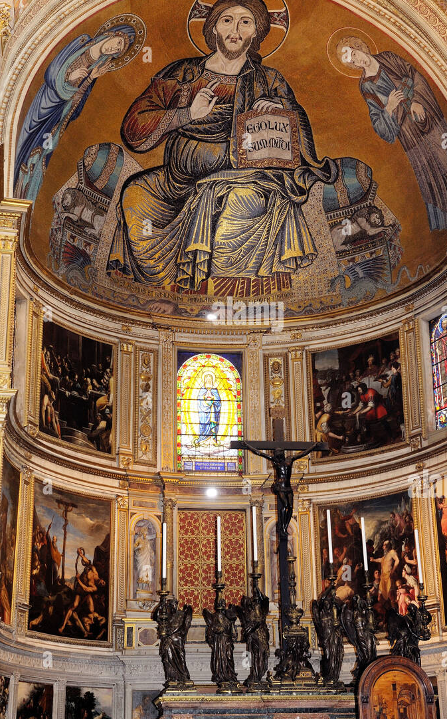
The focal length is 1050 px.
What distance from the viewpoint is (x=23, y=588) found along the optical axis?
21.7m

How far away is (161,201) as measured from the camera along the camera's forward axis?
27305mm

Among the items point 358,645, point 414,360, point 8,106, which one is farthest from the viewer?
point 414,360

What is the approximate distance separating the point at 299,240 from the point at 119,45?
6872 millimetres

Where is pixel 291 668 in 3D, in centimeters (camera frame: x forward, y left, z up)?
(1640, -107, -482)

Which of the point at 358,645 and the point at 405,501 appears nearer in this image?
the point at 358,645

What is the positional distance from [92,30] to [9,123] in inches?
164

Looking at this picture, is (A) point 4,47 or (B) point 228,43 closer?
(A) point 4,47

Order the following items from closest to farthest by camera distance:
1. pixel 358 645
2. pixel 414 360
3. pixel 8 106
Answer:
pixel 358 645 → pixel 8 106 → pixel 414 360

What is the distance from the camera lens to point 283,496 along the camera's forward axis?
17.6m

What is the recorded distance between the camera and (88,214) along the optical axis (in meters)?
26.3

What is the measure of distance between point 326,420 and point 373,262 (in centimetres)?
426

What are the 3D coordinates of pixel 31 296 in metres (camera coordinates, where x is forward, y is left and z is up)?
(23.68, 4.31, 1.43)

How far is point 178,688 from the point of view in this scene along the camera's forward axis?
1589cm

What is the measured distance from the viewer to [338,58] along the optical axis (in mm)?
25658

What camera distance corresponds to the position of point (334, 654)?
56.3 feet

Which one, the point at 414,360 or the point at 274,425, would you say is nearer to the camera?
the point at 274,425

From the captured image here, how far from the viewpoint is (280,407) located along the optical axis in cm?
2716

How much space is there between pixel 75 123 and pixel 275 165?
5.33 m

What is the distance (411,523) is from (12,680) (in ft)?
31.0

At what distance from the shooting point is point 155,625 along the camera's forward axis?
24.0 metres

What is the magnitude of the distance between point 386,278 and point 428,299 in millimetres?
1827

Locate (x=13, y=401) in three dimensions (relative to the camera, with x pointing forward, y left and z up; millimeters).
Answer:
(21666, 4308, -865)
